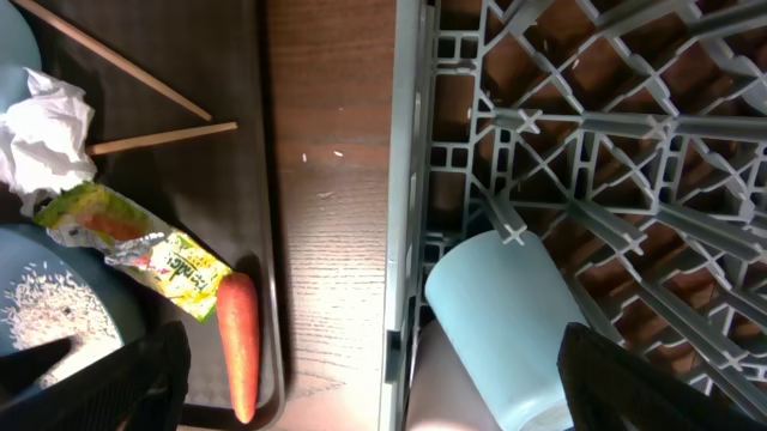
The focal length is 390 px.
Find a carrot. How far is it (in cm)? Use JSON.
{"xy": [237, 298], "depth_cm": 29.0}
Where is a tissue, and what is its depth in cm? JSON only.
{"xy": [46, 165], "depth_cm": 28.6}
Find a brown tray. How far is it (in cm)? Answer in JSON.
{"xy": [195, 180], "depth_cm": 29.9}
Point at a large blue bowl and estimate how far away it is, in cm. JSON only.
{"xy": [19, 54], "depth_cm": 27.0}
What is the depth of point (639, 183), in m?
0.24
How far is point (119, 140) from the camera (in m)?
0.30
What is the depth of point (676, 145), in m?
0.23
